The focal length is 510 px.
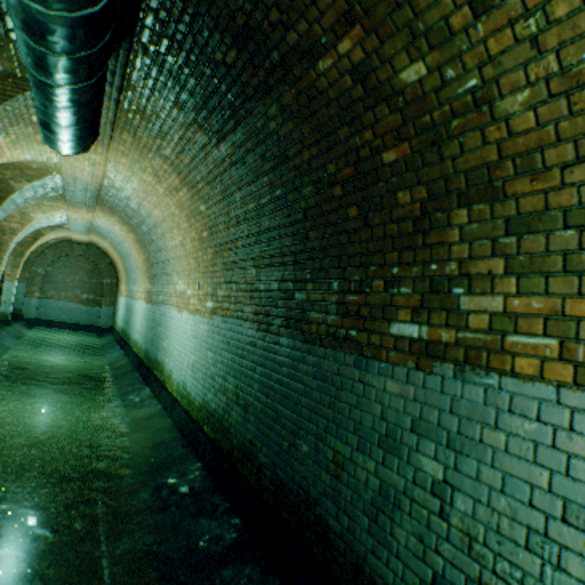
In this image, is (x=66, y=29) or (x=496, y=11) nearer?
(x=496, y=11)

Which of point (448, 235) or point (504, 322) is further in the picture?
point (448, 235)

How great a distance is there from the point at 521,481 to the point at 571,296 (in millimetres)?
851

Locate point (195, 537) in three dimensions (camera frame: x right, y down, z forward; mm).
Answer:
(-951, 2347, 4860)

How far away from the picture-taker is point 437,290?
3079mm

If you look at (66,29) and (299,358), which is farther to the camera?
(299,358)

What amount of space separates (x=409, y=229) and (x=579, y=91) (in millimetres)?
1255

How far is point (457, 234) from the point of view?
9.61 ft

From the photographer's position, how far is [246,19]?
367 cm

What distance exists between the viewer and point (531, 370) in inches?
96.9

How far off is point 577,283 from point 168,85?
4.42m

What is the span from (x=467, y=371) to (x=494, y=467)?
18.9 inches

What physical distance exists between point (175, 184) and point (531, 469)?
6.77 metres

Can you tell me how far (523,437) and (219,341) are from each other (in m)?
5.14

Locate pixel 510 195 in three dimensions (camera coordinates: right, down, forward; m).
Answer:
(1.02, -0.47, 2.59)

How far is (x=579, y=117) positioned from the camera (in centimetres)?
222

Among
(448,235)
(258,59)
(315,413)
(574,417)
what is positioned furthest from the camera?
(315,413)

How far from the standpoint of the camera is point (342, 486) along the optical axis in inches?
149

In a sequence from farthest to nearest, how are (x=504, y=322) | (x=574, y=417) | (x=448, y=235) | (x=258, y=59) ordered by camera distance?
(x=258, y=59)
(x=448, y=235)
(x=504, y=322)
(x=574, y=417)

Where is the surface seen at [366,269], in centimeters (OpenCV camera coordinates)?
(51, -17, 377)

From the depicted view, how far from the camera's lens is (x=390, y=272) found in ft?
11.5

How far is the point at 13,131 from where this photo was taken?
23.5 ft

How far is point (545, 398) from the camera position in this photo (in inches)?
93.8
